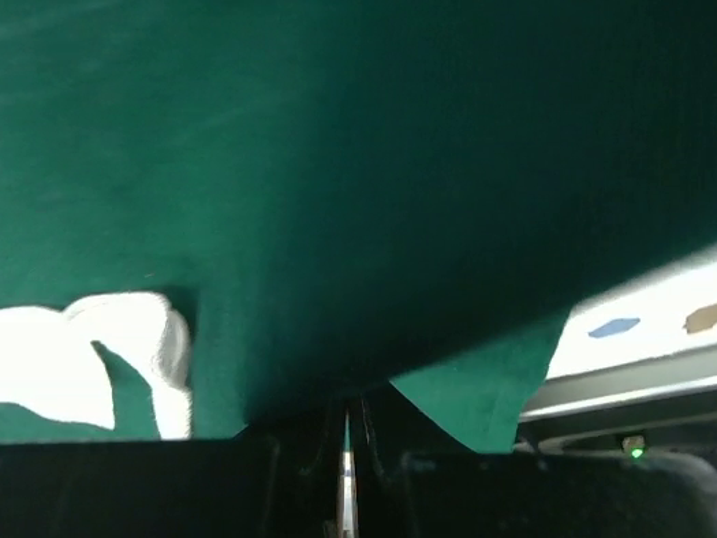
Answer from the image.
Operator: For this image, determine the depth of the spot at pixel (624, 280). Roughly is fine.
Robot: About 4 in
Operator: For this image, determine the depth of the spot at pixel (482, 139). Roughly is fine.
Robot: About 3 in
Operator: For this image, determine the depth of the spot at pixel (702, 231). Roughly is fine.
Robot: About 4 in
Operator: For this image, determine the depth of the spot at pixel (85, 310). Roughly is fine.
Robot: About 5 in
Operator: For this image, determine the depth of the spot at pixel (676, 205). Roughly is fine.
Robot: About 3 in
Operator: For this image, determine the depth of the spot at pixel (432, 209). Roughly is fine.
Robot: About 3 in
